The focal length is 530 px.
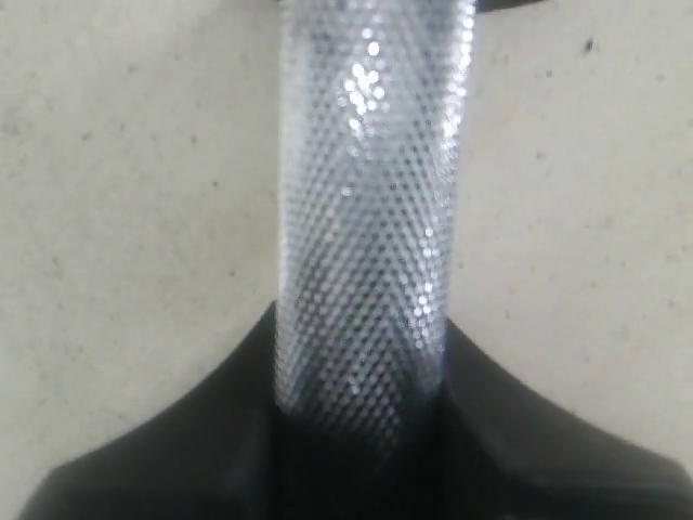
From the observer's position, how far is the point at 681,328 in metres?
0.123

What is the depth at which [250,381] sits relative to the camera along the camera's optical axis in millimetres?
84

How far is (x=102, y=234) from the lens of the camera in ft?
0.425

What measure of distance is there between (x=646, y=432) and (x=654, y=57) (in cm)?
8.6

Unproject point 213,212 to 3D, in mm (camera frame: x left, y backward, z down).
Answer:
(31, -126, -5)

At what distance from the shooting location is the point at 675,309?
12.3 cm

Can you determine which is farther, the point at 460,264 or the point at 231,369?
the point at 460,264

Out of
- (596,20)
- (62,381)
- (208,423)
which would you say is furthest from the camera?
(62,381)

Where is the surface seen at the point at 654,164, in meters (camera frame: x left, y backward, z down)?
(-0.068, -0.118, -0.016)

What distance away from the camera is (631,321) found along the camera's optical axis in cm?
12.4

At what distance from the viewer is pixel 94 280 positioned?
13.2 cm

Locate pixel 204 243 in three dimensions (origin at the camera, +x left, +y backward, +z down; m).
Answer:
(0.034, -0.128, 0.002)

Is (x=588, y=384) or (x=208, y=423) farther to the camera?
(x=588, y=384)

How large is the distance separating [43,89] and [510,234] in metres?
0.112

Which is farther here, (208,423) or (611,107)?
(611,107)

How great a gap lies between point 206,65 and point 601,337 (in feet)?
0.361

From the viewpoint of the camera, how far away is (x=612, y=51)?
114mm

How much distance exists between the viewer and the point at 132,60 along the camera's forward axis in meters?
0.122

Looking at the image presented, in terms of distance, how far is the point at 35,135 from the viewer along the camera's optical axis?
12.6 cm

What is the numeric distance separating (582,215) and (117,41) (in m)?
0.111

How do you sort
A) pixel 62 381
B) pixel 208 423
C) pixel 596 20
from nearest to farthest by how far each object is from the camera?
pixel 208 423
pixel 596 20
pixel 62 381

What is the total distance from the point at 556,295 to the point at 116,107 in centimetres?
11.0

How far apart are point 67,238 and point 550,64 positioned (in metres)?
0.118
